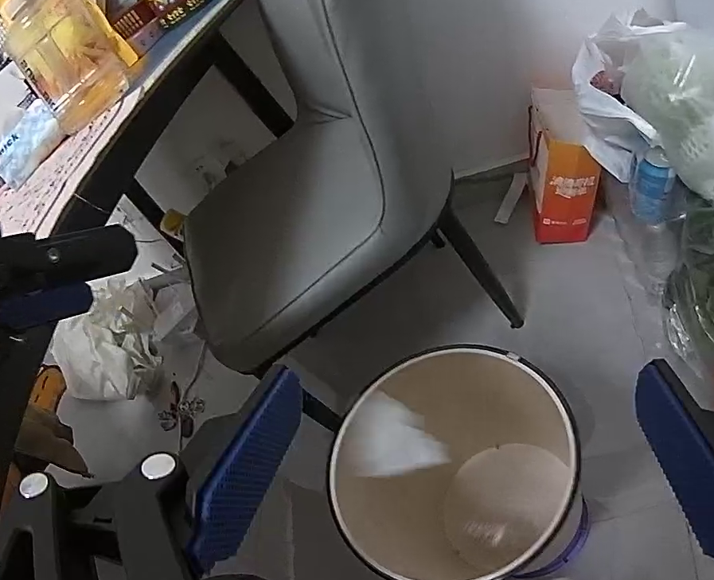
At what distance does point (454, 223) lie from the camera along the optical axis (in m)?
0.72

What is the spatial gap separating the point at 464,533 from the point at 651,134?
58.8cm

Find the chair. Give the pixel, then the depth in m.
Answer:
[340,134], 0.808 m

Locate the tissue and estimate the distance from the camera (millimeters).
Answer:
(397, 440), 541 millimeters

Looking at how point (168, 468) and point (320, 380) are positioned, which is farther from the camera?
point (320, 380)

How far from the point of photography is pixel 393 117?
51.5 centimetres

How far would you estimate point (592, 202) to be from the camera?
34.04 inches

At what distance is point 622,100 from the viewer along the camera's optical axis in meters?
0.63

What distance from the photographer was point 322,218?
681 mm

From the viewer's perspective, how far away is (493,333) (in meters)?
0.95

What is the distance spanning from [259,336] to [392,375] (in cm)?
20.5

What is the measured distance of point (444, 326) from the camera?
3.311ft

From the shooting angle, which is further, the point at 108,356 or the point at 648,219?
the point at 108,356

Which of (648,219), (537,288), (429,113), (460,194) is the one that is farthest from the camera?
(460,194)

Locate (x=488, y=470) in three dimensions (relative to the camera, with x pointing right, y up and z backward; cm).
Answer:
(16.2, -24.2, -59.9)

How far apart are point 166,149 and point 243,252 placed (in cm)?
60.4

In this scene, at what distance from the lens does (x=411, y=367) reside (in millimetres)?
494

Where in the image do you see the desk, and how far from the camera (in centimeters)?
(93, 157), 40.2 centimeters

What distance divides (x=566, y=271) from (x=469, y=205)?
1.047 ft

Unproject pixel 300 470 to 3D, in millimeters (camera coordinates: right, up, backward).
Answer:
(-134, -386, -1003)
